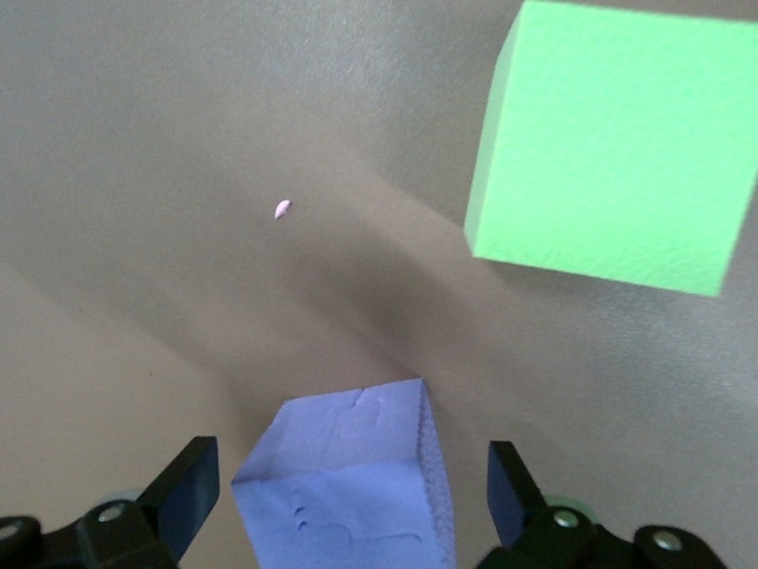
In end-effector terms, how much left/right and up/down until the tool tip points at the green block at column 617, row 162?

6.8 centimetres to the right, 9.7 centimetres up

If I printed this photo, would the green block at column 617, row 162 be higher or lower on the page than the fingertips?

higher

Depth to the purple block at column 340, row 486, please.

14.1 centimetres

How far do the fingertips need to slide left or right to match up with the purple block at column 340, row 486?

0.3 centimetres to the left

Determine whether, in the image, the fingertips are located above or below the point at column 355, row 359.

below

